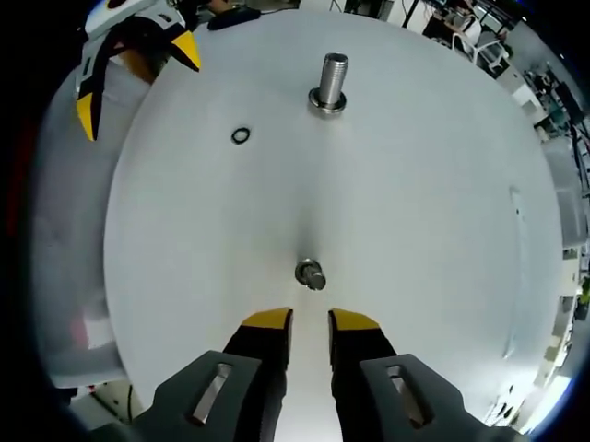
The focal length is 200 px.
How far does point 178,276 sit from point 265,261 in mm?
80

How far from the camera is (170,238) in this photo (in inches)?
5.71

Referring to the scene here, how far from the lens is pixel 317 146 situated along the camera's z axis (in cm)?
16.3

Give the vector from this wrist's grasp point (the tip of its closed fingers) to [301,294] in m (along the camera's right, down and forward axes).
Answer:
(-0.004, -0.009, 0.017)

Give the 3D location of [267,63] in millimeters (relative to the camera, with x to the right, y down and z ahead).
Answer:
(-43, -204, 183)

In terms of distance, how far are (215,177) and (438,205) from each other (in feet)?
0.694

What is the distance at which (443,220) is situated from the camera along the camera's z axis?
15.7cm

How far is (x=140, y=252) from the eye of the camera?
0.141 m

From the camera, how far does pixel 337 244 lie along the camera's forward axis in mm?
149

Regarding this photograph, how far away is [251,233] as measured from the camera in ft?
0.486

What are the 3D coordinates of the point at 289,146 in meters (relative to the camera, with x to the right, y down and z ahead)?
(-0.010, -0.068, 0.162)

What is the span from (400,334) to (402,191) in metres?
0.130

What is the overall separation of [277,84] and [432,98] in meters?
0.216

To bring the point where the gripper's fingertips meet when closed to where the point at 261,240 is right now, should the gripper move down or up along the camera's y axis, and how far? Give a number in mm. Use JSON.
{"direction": "up", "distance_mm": 50}

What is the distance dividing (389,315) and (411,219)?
8.6 cm

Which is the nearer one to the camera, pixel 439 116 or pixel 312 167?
pixel 312 167

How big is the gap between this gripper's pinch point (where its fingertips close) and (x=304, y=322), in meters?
0.019

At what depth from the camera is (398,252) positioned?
0.150 meters

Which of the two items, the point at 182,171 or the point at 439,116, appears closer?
the point at 182,171

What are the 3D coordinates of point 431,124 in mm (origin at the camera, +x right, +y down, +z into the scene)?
(160, -123, 177)

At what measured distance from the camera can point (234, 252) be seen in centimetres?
14.5

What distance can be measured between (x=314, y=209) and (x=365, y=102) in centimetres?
13.7

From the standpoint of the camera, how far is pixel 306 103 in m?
0.171

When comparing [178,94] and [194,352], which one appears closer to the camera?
[194,352]

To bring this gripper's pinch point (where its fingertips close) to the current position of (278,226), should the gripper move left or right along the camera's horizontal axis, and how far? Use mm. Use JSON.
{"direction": "left", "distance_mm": 21}
